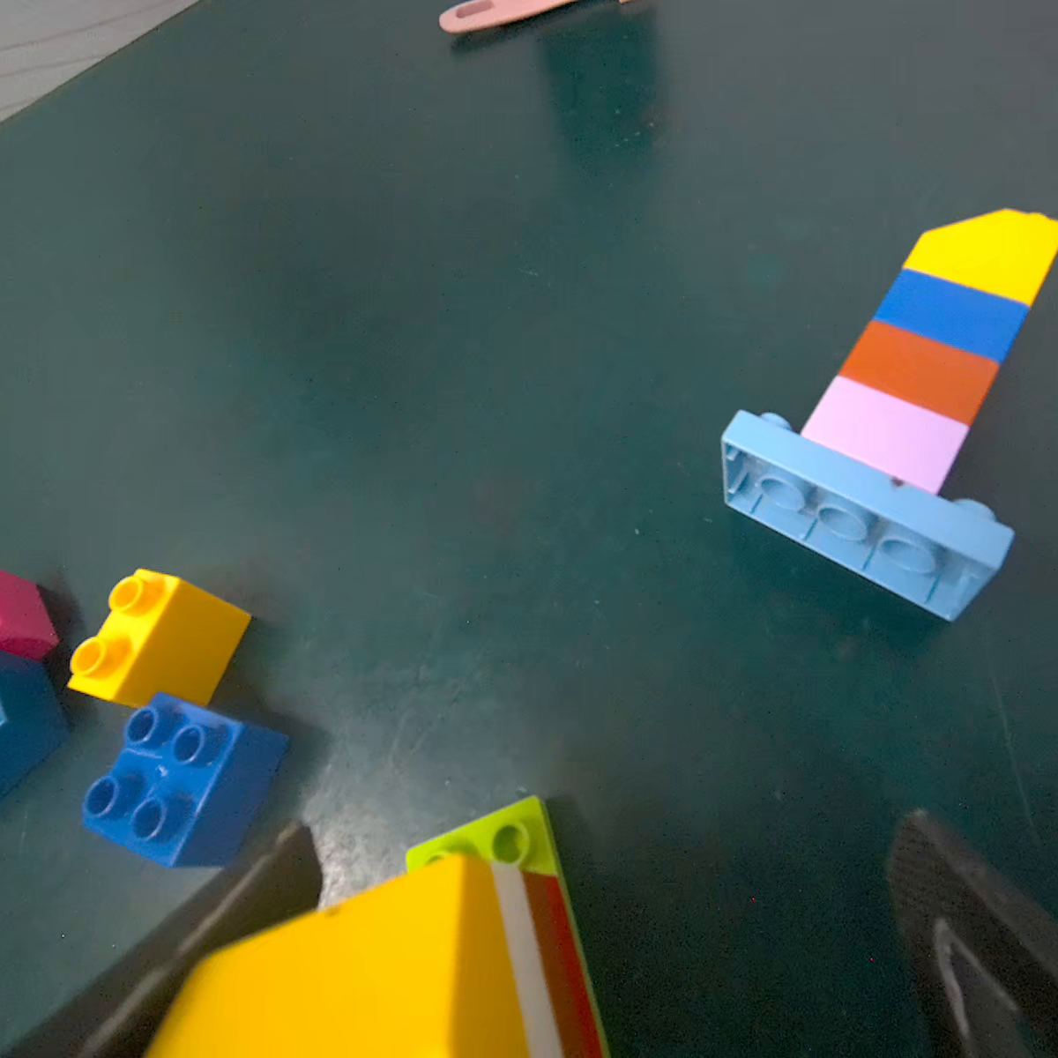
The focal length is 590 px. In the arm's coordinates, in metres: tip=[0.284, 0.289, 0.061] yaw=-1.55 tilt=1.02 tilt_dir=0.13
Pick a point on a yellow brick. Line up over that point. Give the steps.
Yellow brick: pixel (363, 972)
Spot straight below the gripper: (628, 876)
Offset right in the picture ≈ -0.012 m
Offset up in the picture ≈ -0.012 m
Picture right, in the arm's axes = (cos(yaw), sin(yaw)) = (cos(-1.55), sin(-1.55)) = (0.021, -1.000)
Picture up, in the arm's axes = (-sin(yaw), cos(yaw)) = (1.000, 0.021)
Move = offset right × picture right + offset up × picture up = -0.012 × (0.021, -1.000) + (-0.012) × (1.000, 0.021) = (-0.012, 0.012) m
Target = tip + move = (0.284, 0.289) + (-0.012, 0.012) = (0.272, 0.301) m
Length of the move = √((-0.012)² + 0.012²) = 0.017 m
Lined up already (within 0.02 m)? 0.017 < 0.02, so yes
